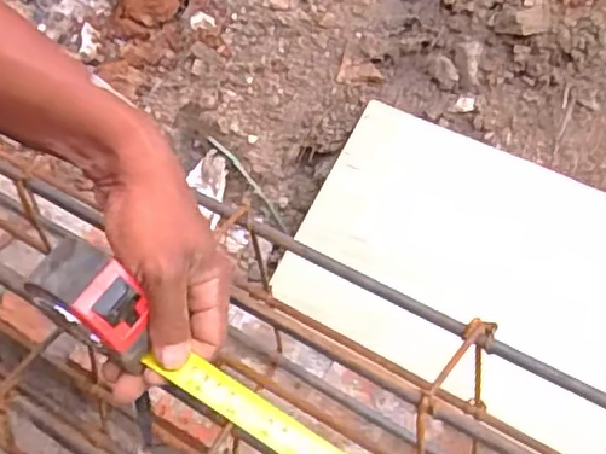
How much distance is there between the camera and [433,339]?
708mm

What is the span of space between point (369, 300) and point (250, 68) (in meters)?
0.304

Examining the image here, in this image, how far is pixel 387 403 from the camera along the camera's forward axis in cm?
67.7

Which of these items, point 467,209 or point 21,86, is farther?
point 467,209

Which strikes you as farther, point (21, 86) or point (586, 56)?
point (586, 56)

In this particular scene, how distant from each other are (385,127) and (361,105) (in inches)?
2.11

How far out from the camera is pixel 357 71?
789mm

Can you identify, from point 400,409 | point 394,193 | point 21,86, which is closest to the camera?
point 21,86

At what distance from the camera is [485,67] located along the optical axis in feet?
2.335

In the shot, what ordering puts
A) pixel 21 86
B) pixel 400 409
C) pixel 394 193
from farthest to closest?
pixel 394 193 > pixel 400 409 > pixel 21 86

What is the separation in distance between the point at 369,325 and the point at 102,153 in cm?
38.0

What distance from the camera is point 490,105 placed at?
2.353 feet

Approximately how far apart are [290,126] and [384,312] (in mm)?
234

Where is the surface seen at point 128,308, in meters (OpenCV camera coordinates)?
(-0.102, 0.048, 0.441)

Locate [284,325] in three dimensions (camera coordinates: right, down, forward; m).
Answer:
(-0.012, 0.067, 0.506)

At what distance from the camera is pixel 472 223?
724 millimetres

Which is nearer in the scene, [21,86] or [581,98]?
[21,86]

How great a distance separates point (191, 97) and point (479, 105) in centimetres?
34.0

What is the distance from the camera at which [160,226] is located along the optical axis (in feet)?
1.455

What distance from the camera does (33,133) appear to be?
42.9cm

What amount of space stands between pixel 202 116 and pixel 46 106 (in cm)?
42.8

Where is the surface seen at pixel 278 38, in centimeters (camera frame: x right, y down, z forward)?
(-2.7, -22.0, 83.8)

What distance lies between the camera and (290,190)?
809 mm
